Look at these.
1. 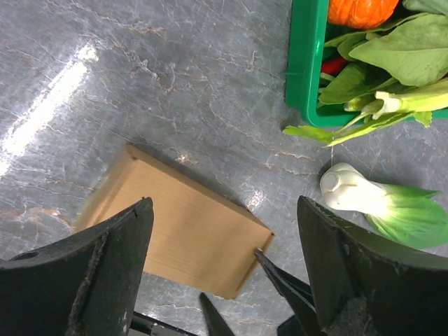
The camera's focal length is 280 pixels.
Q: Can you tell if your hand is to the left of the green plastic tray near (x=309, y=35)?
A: yes
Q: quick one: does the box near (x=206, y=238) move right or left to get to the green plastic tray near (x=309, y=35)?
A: right
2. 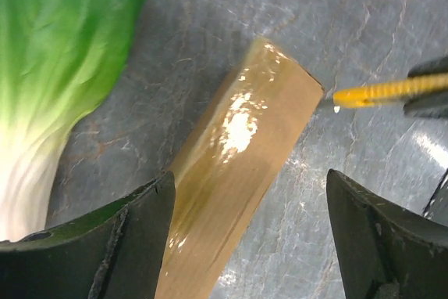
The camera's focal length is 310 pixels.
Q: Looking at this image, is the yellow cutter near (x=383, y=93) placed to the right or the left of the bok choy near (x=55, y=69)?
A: right
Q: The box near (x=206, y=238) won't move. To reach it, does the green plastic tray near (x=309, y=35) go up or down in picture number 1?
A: down
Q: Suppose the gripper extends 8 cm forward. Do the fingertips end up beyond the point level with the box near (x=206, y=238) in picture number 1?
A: yes
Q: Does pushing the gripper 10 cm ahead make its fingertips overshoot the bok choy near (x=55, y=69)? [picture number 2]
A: yes
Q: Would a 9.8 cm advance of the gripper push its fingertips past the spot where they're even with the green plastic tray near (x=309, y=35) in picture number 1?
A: no
